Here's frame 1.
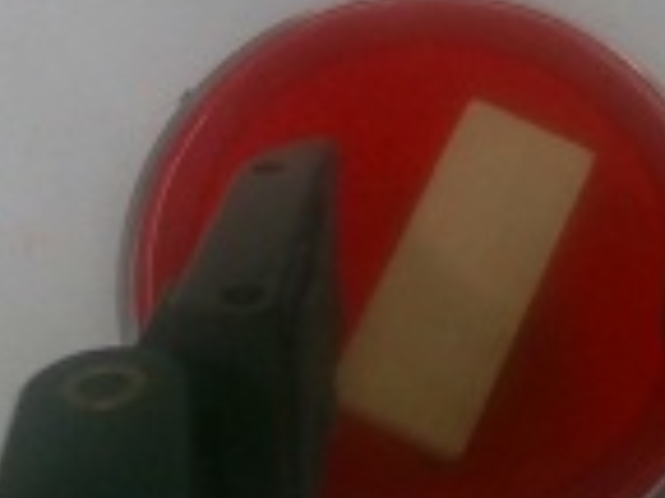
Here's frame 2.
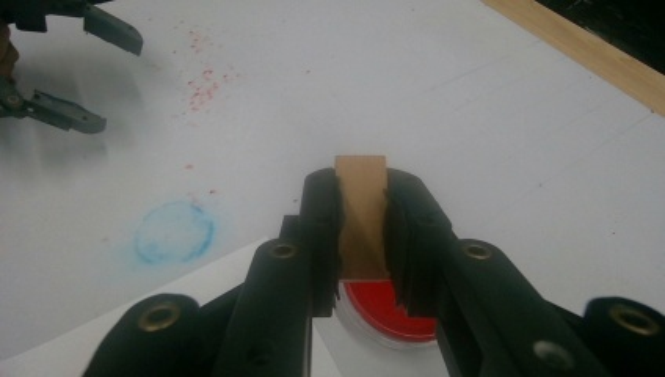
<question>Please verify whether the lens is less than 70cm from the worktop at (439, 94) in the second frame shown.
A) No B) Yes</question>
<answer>B) Yes</answer>
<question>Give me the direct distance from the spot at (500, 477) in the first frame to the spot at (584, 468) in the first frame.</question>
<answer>1.0cm</answer>
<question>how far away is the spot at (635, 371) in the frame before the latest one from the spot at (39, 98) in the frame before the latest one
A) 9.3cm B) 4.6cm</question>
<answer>A) 9.3cm</answer>
